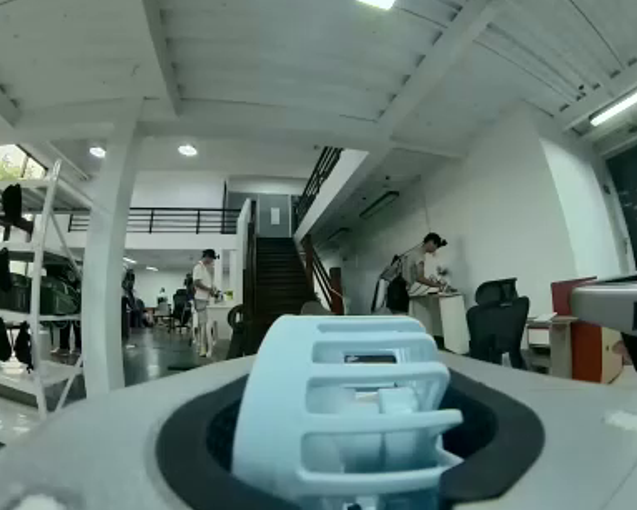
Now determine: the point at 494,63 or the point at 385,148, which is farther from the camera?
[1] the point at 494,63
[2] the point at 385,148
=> 2
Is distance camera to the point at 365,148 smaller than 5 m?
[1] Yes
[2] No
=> 1
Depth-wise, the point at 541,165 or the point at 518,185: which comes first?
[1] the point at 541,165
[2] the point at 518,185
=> 1
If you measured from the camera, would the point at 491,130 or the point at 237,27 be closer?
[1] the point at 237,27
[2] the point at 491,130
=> 1
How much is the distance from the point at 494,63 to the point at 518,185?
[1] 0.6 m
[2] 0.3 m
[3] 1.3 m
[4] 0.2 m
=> 3
